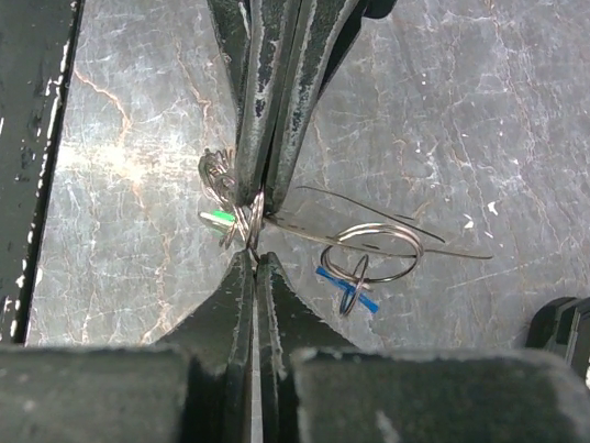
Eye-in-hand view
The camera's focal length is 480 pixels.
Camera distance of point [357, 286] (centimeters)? 36.4 centimetres
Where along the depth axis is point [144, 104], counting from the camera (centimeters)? 37.0 centimetres
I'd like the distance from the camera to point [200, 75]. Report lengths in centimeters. 38.0 centimetres
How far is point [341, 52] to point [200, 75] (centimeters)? 25.7 centimetres
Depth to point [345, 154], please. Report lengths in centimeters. 38.6 centimetres
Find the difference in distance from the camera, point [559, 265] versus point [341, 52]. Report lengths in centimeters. 24.7 centimetres
